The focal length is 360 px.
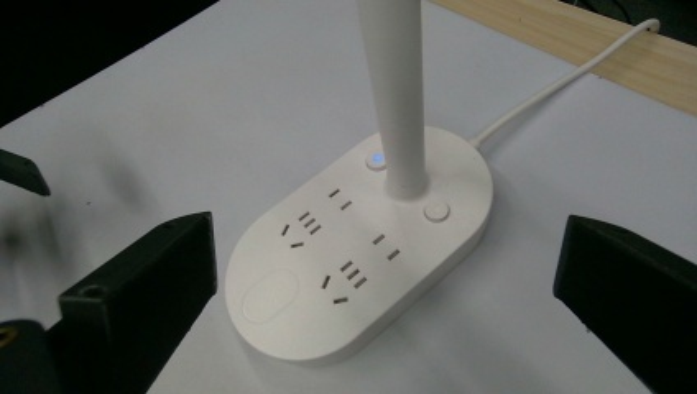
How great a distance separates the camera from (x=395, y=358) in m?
0.200

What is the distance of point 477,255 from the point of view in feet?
0.721

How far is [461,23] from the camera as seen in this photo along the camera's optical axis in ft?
1.082

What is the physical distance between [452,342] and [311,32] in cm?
32.1

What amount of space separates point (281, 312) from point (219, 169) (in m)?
0.153

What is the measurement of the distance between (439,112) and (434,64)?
5.5 cm

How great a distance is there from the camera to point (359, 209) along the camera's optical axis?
0.218m

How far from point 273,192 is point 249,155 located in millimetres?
49

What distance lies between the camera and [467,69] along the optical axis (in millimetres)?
298

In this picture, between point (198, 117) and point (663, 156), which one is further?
point (198, 117)

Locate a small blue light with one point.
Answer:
(377, 158)

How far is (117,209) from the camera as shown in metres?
0.300

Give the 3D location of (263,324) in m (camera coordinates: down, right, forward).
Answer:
(0.069, -0.045, 0.194)

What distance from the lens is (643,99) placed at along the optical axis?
251mm

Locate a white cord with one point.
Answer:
(563,82)

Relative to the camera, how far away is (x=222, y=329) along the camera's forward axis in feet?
0.751

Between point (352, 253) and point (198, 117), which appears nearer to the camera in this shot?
point (352, 253)

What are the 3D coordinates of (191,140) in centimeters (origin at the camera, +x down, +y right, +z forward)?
(-5.3, -14.2, 32.4)

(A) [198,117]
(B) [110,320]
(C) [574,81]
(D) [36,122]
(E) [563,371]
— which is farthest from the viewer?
(D) [36,122]
